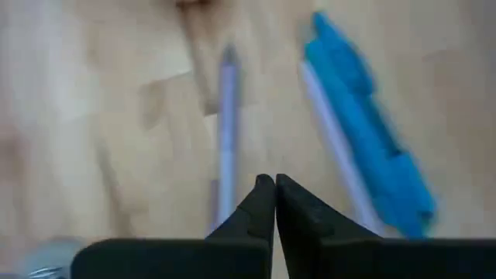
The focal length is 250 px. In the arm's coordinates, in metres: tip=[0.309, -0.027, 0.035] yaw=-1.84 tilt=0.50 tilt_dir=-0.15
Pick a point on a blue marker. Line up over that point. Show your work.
Blue marker: at (364, 166)
Spot straight below the gripper: (271, 180)
Offset right in the picture ≈ 0.053 m
Offset up in the picture ≈ 0.008 m
Picture right, in the arm's axes = (cos(yaw), sin(yaw)) = (cos(-1.84), sin(-1.84)) = (-0.266, -0.964)
Picture up, in the arm's axes = (-sin(yaw), cos(yaw)) = (0.964, -0.266)
Move = offset right × picture right + offset up × picture up = 0.053 × (-0.266, -0.964) + 0.008 × (0.964, -0.266) = (-0.006, -0.053) m
New position = tip + move = (0.309, -0.027) + (-0.006, -0.053) = (0.303, -0.080) m
Length of the move = √((-0.006)² + (-0.053)²) = 0.053 m
Lined up before the move (within 0.02 m)? 0.053 ≥ 0.02, so no
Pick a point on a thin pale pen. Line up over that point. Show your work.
Thin pale pen: at (225, 147)
Spot straight below the gripper: (271, 180)
Offset right in the picture ≈ -0.028 m
Offset up in the picture ≈ 0.020 m
Picture right, in the arm's axes = (cos(yaw), sin(yaw)) = (cos(-1.84), sin(-1.84)) = (-0.266, -0.964)
Picture up, in the arm's axes = (-sin(yaw), cos(yaw)) = (0.964, -0.266)
Move = offset right × picture right + offset up × picture up = -0.028 × (-0.266, -0.964) + 0.020 × (0.964, -0.266) = (0.027, 0.022) m
New position = tip + move = (0.309, -0.027) + (0.027, 0.022) = (0.336, -0.005) m
Length of the move = √(0.027² + 0.022²) = 0.035 m
Lined up before the move (within 0.02 m)? 0.035 ≥ 0.02, so no
